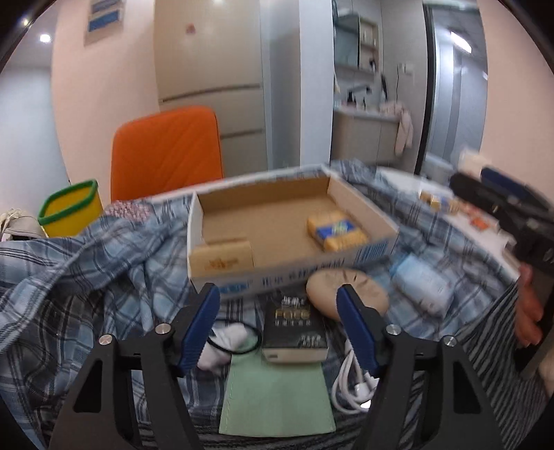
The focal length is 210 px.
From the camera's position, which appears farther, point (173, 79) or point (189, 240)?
point (173, 79)

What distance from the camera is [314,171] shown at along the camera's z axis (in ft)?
1.605

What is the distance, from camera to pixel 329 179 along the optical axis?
36.9 centimetres

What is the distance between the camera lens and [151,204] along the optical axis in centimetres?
37.0

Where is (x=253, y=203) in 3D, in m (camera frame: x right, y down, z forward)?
(-0.037, -0.047, 0.350)

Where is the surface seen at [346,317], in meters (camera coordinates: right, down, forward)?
(0.035, 0.043, 0.094)

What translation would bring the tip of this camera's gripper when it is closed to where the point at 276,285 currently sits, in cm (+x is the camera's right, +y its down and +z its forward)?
(0.0, 2.0, 8.0)

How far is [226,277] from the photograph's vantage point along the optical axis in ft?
0.598

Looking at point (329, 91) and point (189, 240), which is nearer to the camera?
point (189, 240)

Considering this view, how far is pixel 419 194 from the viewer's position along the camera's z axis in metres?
0.409

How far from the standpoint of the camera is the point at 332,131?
4.525 ft

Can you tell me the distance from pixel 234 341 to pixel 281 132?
4.868 ft

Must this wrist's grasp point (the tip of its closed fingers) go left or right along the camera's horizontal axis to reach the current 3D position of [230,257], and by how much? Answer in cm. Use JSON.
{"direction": "left", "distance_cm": 3.8}

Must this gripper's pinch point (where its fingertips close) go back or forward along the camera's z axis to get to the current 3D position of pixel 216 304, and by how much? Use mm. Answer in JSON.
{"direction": "back", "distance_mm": 24}

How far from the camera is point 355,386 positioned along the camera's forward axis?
116 millimetres

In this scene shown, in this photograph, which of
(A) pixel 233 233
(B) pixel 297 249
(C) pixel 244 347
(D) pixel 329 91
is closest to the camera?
(C) pixel 244 347

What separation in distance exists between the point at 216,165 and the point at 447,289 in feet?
1.595

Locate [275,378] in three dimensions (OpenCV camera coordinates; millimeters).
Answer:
(-1, 105, 125)

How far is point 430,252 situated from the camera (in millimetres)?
244

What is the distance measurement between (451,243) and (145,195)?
67.5cm

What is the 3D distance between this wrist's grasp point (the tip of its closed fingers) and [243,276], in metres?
0.065

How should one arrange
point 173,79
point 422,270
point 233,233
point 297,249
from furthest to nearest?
point 173,79 → point 233,233 → point 297,249 → point 422,270

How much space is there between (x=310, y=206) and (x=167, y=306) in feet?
0.859

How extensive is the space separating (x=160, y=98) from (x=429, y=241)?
3.547ft

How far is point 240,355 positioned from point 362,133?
157.1cm

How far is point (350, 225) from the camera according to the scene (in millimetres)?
273
